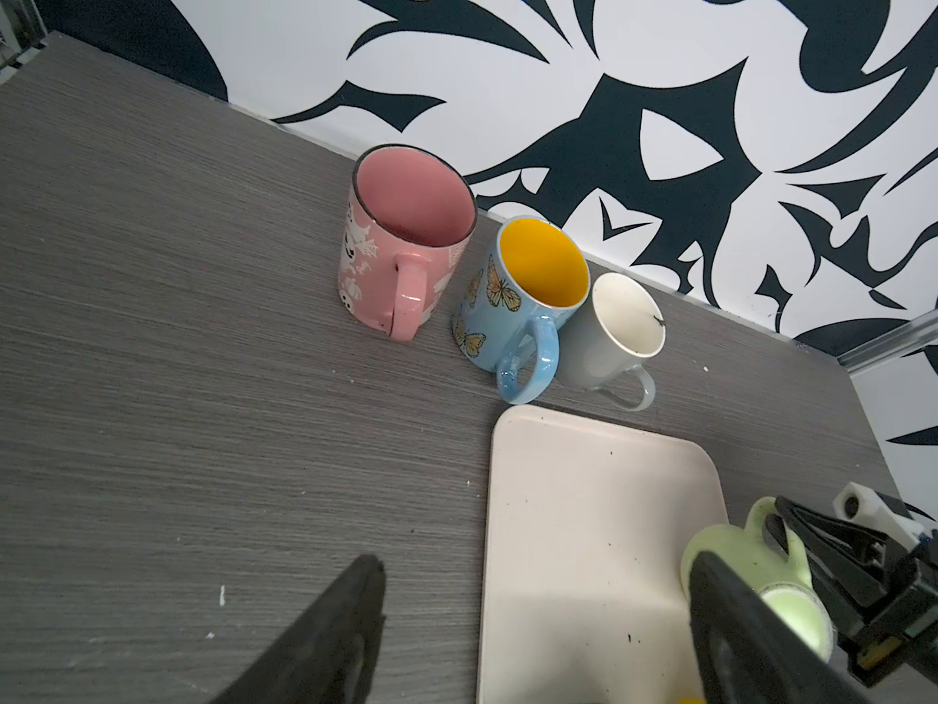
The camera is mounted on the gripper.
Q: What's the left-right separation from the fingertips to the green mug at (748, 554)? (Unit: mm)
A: Looks like 169mm right.
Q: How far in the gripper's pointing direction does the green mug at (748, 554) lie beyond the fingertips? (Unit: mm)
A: About 150mm along the axis.
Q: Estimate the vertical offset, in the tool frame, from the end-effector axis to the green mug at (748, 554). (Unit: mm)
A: It's 185mm down.
